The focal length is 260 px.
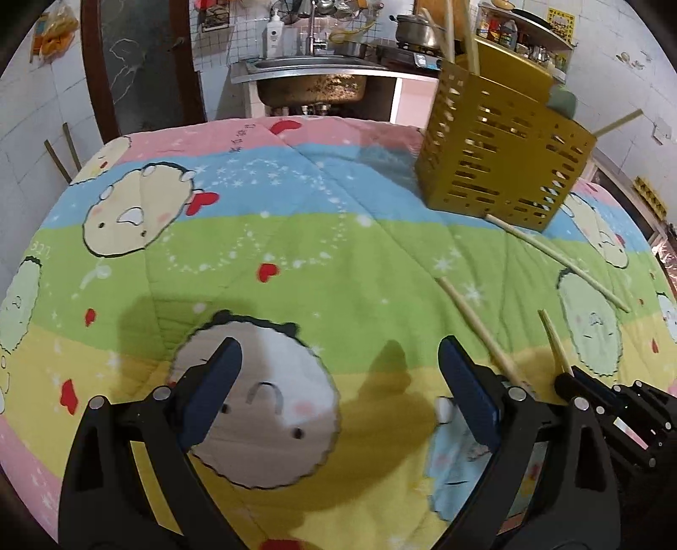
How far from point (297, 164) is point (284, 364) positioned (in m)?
0.185

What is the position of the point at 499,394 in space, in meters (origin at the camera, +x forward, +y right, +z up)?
(0.068, 0.054, -0.042)

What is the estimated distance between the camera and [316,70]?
676 millimetres

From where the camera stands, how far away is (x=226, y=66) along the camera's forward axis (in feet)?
3.034

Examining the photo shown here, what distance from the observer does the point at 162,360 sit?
0.120 meters

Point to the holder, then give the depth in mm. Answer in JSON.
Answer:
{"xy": [503, 160], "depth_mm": 171}

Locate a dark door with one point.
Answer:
[143,63]

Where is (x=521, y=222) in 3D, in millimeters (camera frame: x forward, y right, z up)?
(218, 187, 48)

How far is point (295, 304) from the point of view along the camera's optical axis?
0.152 meters

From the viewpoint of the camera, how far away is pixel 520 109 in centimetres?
13.1

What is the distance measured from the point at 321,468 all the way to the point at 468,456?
0.255 feet

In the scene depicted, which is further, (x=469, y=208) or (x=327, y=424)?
(x=469, y=208)

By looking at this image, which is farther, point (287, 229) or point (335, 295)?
point (287, 229)

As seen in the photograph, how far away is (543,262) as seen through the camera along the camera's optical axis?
0.187 metres

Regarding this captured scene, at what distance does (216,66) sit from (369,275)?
1410 mm

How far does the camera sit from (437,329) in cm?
14.7

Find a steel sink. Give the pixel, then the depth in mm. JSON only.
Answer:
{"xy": [312, 68], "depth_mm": 672}

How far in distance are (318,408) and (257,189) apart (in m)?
0.178

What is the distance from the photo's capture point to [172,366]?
12.0 cm

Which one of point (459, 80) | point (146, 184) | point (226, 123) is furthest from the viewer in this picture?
point (226, 123)
